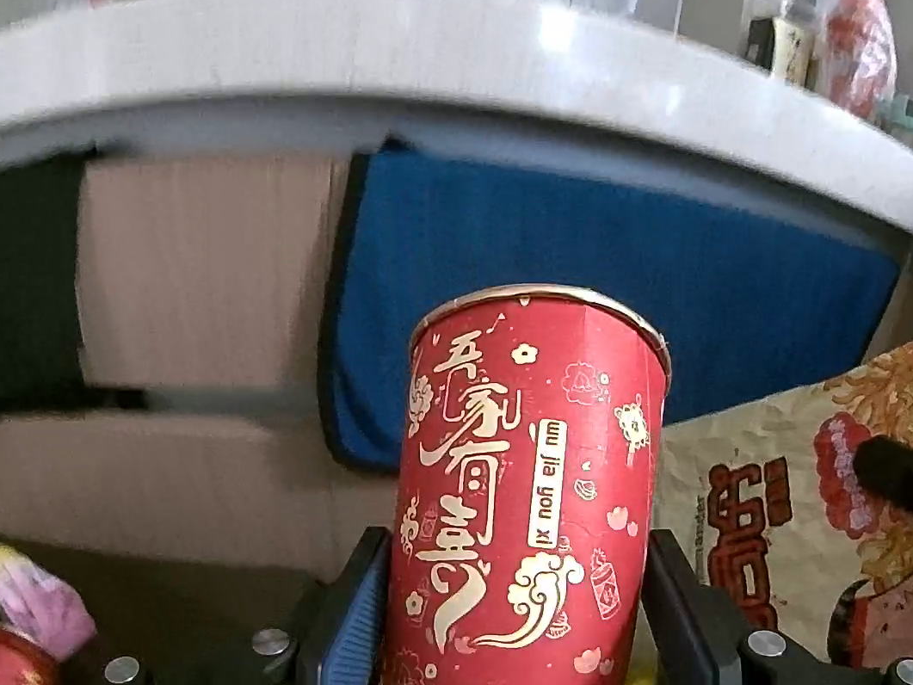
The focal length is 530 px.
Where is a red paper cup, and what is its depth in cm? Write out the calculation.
Location: (536, 386)
Opposite edges: (399, 487), (649, 510)
Span in the image = √((649 - 399)² + (510 - 487)²) = 251 px
Real span ≈ 4.9 cm
Depth = focal length · real span / span in the image = 530 · 4.9 / 251 = 10.3 cm
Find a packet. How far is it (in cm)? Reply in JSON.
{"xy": [875, 577], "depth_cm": 14.2}
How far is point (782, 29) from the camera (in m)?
0.470
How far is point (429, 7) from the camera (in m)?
0.175
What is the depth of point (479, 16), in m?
0.182
